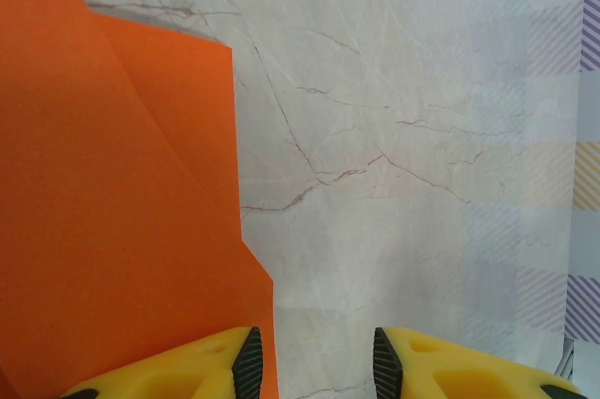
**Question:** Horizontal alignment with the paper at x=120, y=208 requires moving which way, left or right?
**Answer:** left

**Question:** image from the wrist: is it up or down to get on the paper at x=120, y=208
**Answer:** up

